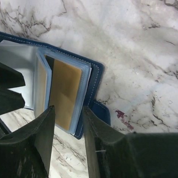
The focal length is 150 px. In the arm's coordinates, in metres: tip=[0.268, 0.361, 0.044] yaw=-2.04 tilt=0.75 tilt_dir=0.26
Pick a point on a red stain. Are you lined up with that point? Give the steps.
Red stain: at (120, 114)
Spot straight below the gripper: (76, 103)
Error right in the picture ~ 0.046 m
Error up in the picture ~ -0.008 m
Picture right, in the arm's axes = (cos(yaw), sin(yaw)) = (cos(-2.04), sin(-2.04)) = (-0.452, -0.892)
Picture up, in the arm's axes = (-sin(yaw), cos(yaw)) = (0.892, -0.452)
Move = error right * picture right + error up * picture up = 0.046 * (-0.452, -0.892) + (-0.008) * (0.892, -0.452) = (-0.028, -0.037) m
Target = tip + move = (0.268, 0.361) + (-0.028, -0.037) = (0.240, 0.324) m
Length of the move = sqrt((-0.028)**2 + (-0.037)**2) = 0.046 m
Lined up (within 0.02 m)? 0.046 >= 0.02, so no
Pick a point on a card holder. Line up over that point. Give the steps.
Card holder: at (93, 79)
Spot straight below the gripper: (76, 103)
Error right in the picture ~ 0.017 m
Error up in the picture ~ 0.028 m
Picture right, in the arm's axes = (cos(yaw), sin(yaw)) = (cos(-2.04), sin(-2.04)) = (-0.452, -0.892)
Picture up, in the arm's axes = (-sin(yaw), cos(yaw)) = (0.892, -0.452)
Move = error right * picture right + error up * picture up = 0.017 * (-0.452, -0.892) + 0.028 * (0.892, -0.452) = (0.017, -0.028) m
Target = tip + move = (0.268, 0.361) + (0.017, -0.028) = (0.285, 0.333) m
Length of the move = sqrt(0.017**2 + (-0.028)**2) = 0.033 m
Lined up before the move (within 0.02 m)? 0.033 >= 0.02, so no
